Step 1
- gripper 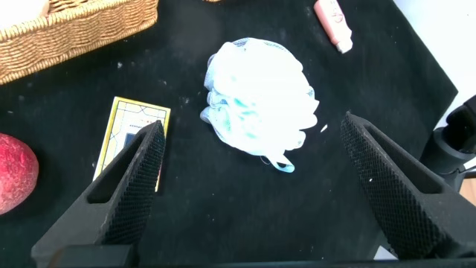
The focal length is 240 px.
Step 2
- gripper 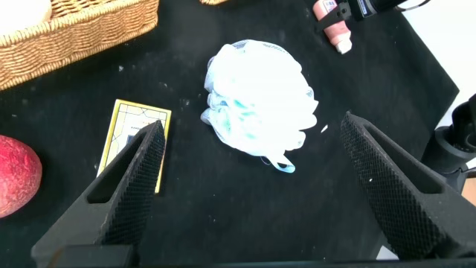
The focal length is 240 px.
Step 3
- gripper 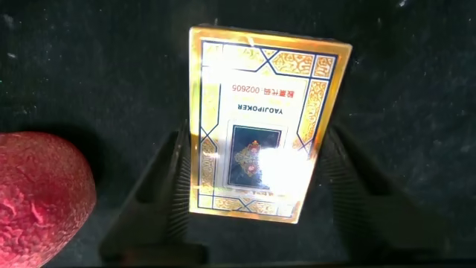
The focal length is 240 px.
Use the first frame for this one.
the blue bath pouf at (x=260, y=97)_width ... 149 mm
